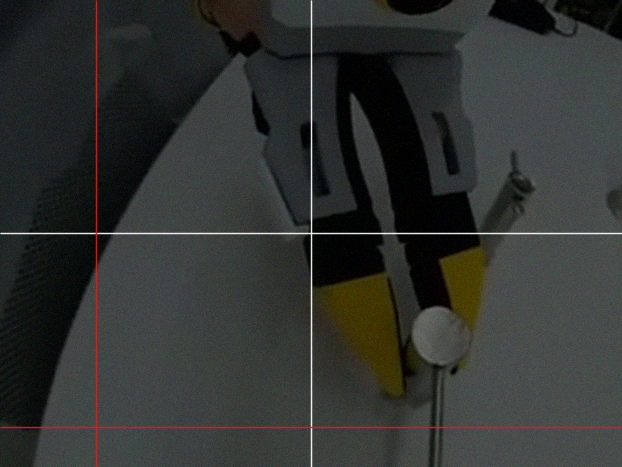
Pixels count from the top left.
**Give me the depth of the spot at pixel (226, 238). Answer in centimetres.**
22.0

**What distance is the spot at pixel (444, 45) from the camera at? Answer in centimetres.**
13.6

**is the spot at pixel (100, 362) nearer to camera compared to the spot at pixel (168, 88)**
Yes

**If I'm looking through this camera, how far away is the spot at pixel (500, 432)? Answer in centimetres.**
15.7

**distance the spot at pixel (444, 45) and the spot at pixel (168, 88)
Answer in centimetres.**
22.3

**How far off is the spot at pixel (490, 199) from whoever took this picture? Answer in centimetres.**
23.3

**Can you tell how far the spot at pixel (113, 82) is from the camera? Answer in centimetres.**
25.7

